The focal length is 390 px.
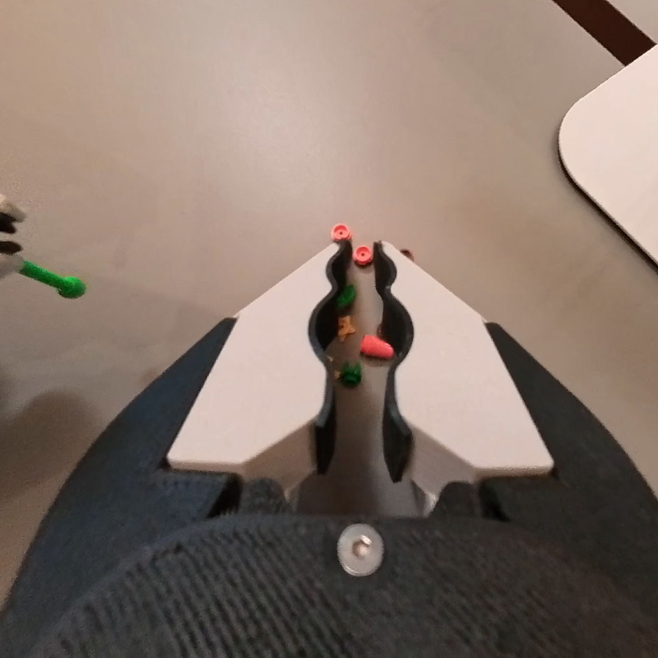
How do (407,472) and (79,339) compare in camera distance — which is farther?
(79,339)

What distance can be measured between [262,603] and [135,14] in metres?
0.240

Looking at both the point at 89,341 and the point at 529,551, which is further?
the point at 89,341

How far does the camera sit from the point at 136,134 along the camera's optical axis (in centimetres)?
17.0

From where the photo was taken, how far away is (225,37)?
173mm

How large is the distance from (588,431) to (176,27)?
0.748 ft

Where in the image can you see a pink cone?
(376,347)

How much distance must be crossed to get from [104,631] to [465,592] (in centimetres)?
4.1

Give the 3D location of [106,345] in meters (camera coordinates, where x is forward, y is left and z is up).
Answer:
(0.158, 0.082, -0.004)

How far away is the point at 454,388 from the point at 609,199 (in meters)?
0.126

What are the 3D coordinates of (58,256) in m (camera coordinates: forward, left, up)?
(0.164, 0.107, 0.031)

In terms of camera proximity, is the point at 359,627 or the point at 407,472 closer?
the point at 359,627

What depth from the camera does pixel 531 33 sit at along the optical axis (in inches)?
6.24

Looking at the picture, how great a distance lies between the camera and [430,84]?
160mm

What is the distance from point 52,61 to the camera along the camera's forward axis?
0.179 m

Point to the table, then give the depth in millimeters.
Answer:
[149, 16], 178 millimeters

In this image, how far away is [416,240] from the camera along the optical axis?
151mm

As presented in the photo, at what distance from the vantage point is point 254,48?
17.1 centimetres

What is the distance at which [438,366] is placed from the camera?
82mm
